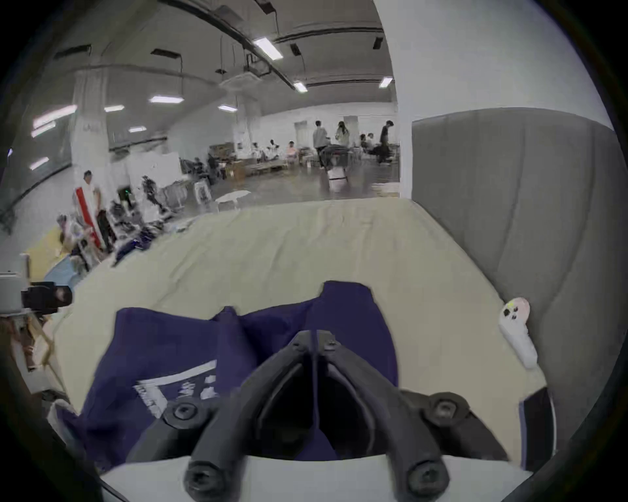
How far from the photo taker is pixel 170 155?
4.344m

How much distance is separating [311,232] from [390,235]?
0.806ft

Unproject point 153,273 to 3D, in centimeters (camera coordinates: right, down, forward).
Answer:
(-56.2, 7.5, 49.1)

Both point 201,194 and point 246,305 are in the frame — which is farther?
point 201,194

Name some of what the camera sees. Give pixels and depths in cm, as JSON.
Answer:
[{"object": "shirt", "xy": [164, 340], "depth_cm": 24.6}]

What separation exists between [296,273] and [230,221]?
0.564 m

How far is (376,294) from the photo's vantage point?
0.333m

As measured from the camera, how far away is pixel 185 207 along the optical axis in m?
4.150

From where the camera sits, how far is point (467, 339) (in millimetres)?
211

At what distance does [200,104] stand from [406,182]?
34.868ft

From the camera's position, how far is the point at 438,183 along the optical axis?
53.4cm

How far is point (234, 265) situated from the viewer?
0.476 meters

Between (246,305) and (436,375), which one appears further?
(246,305)

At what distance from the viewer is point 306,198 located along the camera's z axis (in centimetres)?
287.2

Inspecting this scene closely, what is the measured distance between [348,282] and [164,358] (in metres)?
0.346

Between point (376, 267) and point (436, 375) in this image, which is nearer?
point (436, 375)

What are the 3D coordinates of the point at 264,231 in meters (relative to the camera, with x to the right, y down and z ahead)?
(-0.178, -0.070, 0.646)

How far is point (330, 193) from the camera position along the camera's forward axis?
2.987m
